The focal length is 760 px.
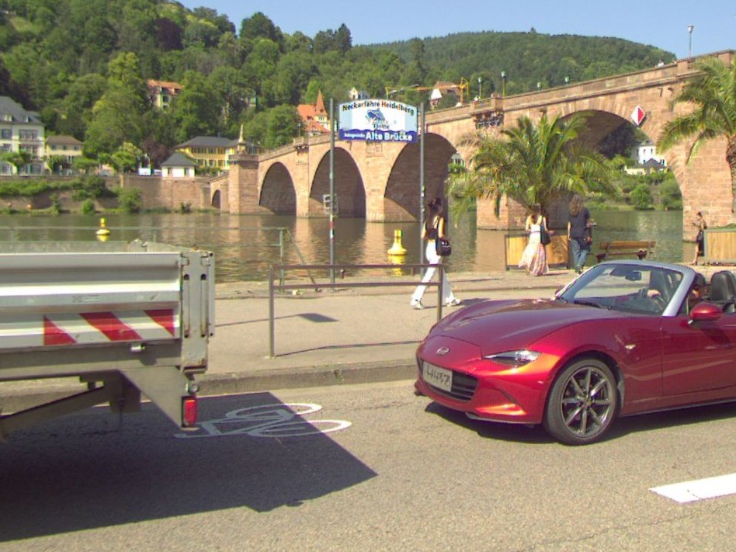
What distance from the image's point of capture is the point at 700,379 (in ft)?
19.4

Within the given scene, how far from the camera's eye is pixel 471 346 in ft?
18.4

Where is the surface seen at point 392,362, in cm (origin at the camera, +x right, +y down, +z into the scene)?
(25, 82, 768)

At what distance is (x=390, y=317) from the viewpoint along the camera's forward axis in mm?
10297

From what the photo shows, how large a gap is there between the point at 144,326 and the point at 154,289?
0.61ft

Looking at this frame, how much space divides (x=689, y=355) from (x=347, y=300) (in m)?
6.71

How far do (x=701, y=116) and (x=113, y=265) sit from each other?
63.5 feet

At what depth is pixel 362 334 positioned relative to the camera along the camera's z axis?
906 centimetres

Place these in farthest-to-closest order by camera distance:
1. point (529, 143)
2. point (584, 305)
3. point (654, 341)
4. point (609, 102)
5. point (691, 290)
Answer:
1. point (609, 102)
2. point (529, 143)
3. point (691, 290)
4. point (584, 305)
5. point (654, 341)

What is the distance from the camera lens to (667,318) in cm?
579

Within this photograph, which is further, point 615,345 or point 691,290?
point 691,290

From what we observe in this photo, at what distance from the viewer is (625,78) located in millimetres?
59039

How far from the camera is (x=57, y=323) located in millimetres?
3546

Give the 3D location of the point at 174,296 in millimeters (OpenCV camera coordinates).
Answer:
(-925, 93, 3730)

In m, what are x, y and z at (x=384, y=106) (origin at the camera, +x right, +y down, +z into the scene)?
(0.31, -2.88, 13.41)

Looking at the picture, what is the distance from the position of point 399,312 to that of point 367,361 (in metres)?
3.01

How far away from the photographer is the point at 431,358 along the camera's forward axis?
5909 mm

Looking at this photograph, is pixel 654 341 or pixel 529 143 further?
pixel 529 143

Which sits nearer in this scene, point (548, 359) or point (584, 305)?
point (548, 359)

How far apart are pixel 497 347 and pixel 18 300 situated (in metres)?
3.21

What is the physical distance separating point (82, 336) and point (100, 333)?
78mm

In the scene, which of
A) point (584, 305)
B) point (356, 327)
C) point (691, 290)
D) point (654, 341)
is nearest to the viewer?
point (654, 341)

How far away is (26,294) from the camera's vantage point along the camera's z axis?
11.2ft
